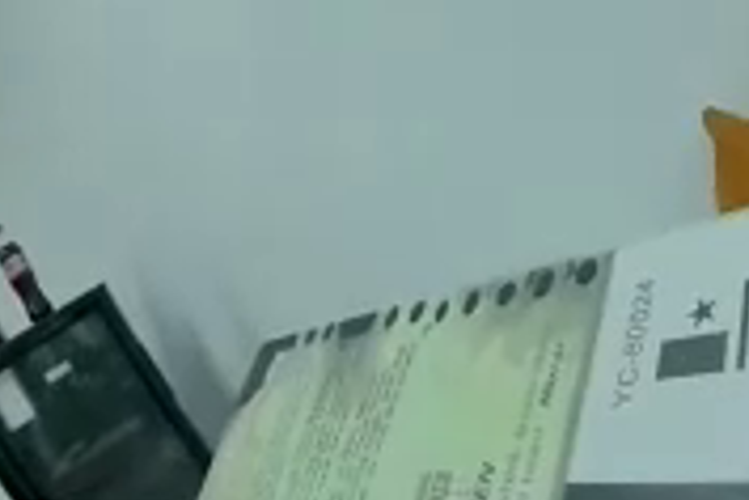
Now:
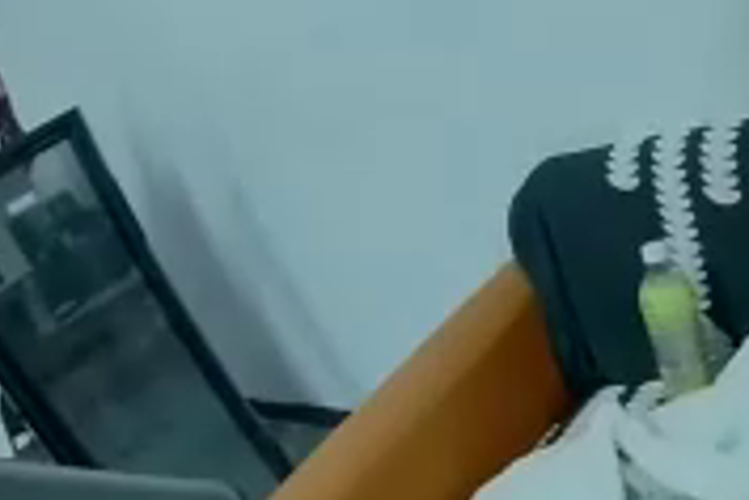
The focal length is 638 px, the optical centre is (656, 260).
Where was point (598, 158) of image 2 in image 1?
hidden
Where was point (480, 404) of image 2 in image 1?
out of view
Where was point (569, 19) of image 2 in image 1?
[536, 186]
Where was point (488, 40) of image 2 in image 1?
[468, 205]
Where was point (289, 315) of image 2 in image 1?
hidden
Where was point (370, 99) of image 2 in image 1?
[367, 257]
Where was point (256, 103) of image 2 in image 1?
[261, 261]
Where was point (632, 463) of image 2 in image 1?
out of view
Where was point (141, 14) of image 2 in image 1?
[146, 179]
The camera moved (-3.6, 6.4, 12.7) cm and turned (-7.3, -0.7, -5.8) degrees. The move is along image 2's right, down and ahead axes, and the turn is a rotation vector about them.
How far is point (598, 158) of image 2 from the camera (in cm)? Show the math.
Match in image 1: hidden, so can't triangulate
Depth by eye ≈ 82.6 cm
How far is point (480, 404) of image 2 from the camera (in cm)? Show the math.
Match in image 1: out of view, so can't triangulate
Depth by eye ≈ 74.9 cm
